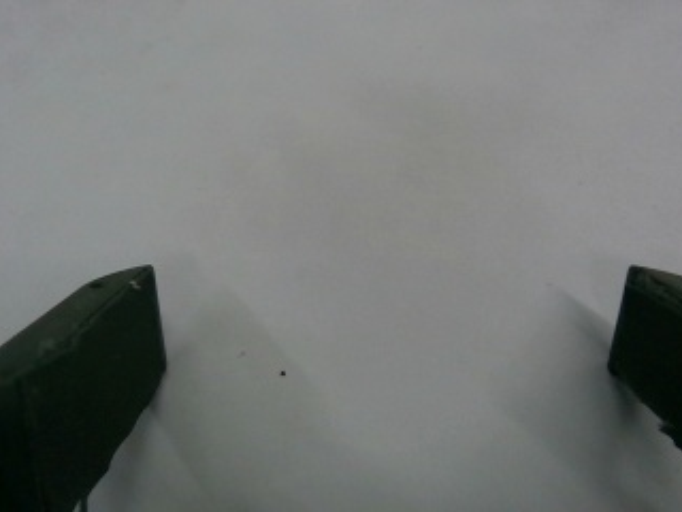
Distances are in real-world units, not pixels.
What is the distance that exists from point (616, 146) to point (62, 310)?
13.0cm

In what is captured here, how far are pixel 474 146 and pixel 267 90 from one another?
0.193 feet

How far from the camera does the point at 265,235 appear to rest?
110mm

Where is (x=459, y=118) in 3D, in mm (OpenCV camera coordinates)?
(32, -37, 125)

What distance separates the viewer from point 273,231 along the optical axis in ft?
0.362

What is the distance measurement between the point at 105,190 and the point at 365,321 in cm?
7.3

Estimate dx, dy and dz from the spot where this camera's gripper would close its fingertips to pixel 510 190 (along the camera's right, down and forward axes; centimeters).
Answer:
(3.2, -2.2, 0.2)

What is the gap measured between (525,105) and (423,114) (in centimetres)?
2.8

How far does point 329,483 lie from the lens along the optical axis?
87mm

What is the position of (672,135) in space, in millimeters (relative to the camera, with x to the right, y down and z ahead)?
(88, -32, 121)

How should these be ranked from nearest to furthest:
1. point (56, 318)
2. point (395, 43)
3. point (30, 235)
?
point (56, 318) → point (30, 235) → point (395, 43)

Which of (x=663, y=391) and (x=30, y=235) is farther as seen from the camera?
(x=30, y=235)

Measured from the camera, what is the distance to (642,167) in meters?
0.117

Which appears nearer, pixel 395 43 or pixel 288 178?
pixel 288 178

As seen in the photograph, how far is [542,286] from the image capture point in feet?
0.339

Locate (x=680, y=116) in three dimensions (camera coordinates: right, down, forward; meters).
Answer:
(0.092, -0.038, 0.124)

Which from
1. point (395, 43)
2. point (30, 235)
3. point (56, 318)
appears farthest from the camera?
point (395, 43)

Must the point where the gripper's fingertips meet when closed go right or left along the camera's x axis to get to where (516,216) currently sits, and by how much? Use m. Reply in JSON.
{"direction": "right", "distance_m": 0.033}

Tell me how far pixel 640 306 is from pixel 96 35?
0.160 meters

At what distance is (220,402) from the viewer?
0.308 ft

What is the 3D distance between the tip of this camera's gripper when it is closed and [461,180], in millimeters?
33

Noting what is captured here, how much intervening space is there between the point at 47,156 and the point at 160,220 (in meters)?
0.039

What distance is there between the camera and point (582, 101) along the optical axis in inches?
4.98

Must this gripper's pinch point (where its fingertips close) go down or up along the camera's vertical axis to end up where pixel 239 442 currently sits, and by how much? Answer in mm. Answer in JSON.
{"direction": "down", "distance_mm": 30}

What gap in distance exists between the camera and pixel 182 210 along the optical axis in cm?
11.3

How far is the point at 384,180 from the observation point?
116mm

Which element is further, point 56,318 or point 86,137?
point 86,137
